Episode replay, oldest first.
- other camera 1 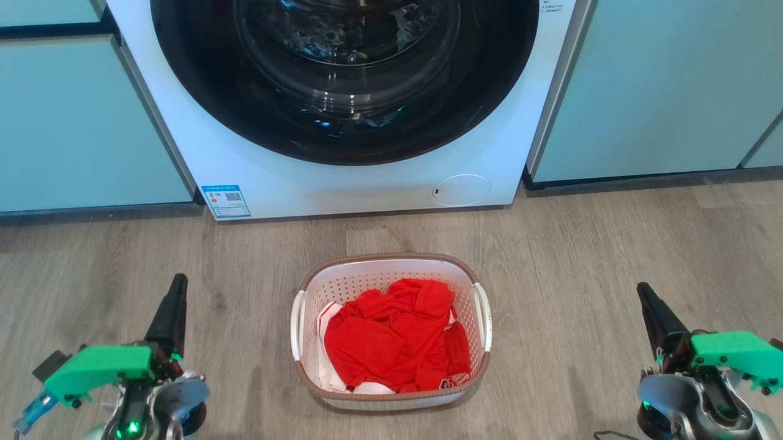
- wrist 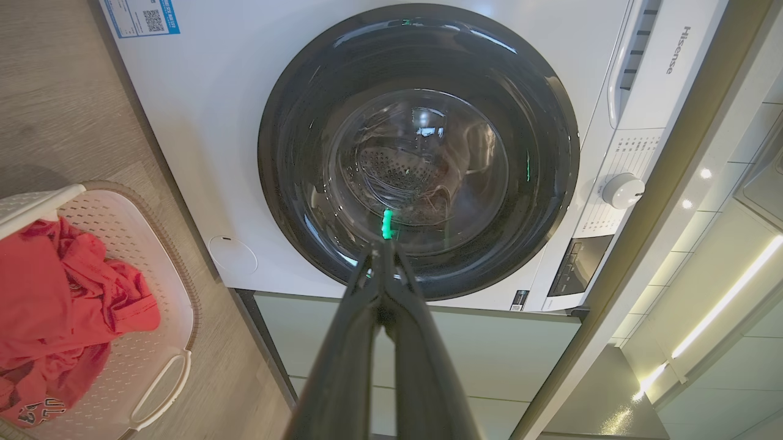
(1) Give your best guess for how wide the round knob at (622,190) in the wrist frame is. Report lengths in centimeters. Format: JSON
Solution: {"estimate_cm": 5.1}
